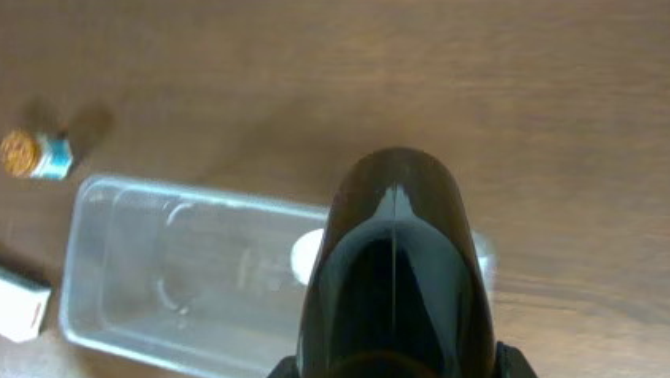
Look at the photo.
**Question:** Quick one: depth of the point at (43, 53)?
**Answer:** 22.3 inches from the camera.

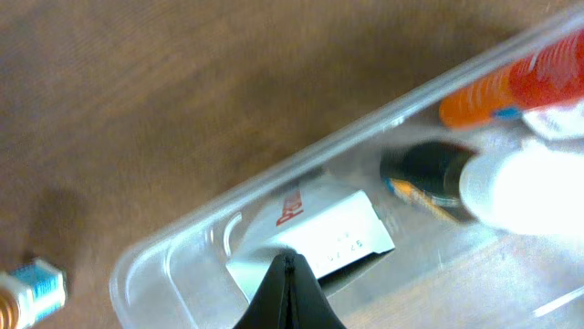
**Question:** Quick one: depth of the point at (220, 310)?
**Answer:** 8.8 inches from the camera.

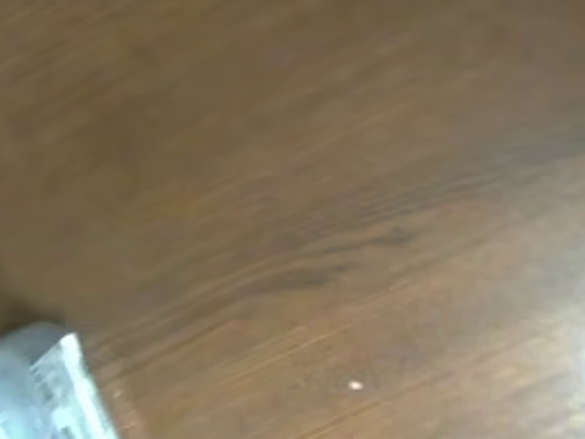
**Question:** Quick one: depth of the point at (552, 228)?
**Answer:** 15.3 inches from the camera.

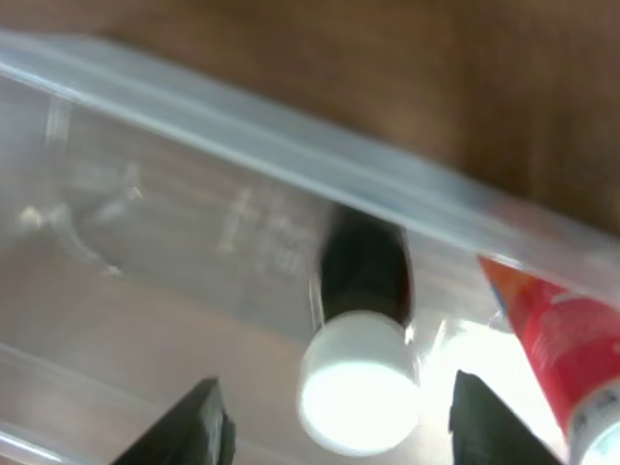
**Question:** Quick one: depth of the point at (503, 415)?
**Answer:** 2.9 inches from the camera.

